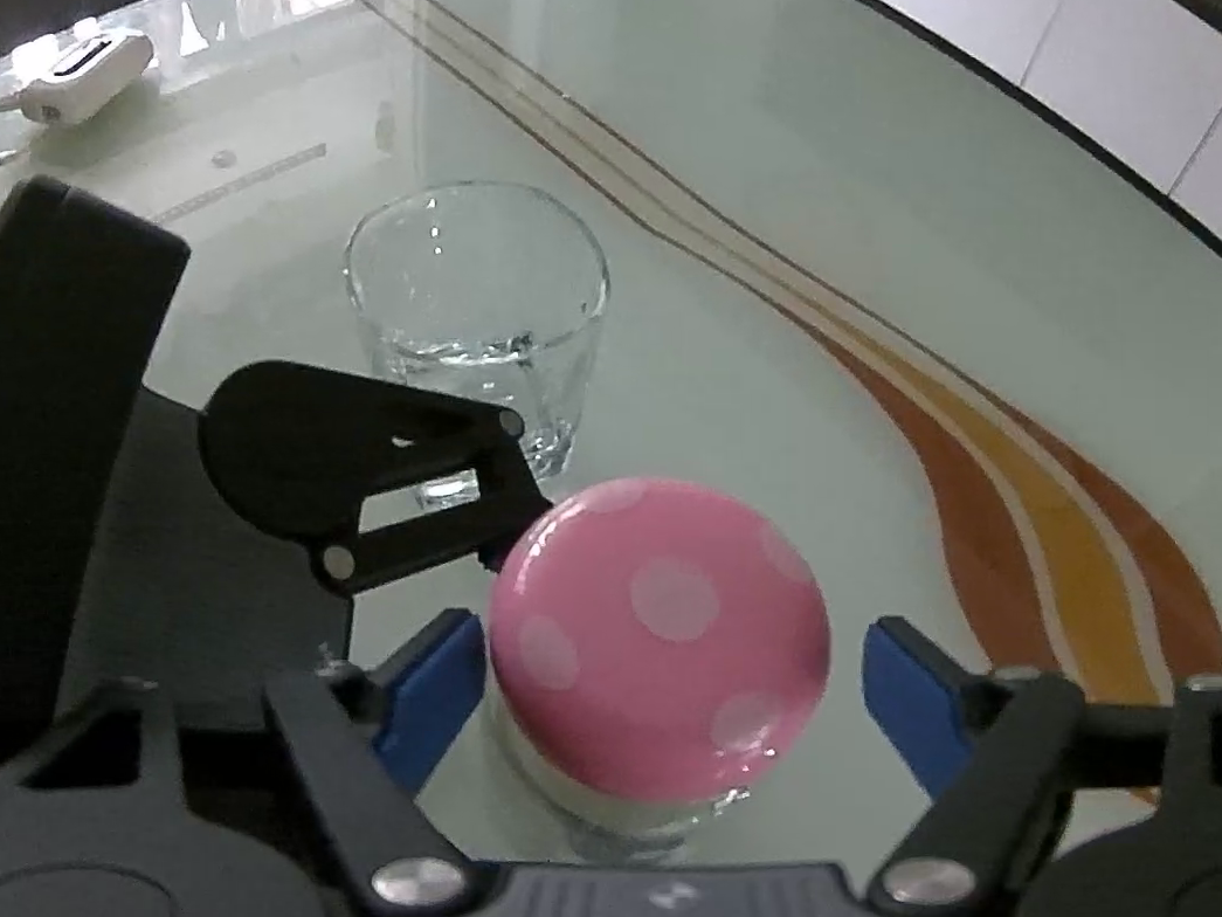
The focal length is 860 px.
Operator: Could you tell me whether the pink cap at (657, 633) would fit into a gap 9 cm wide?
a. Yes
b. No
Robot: a
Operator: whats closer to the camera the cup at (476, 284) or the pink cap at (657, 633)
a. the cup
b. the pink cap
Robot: b
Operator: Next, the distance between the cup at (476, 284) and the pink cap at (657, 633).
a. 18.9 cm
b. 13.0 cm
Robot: a
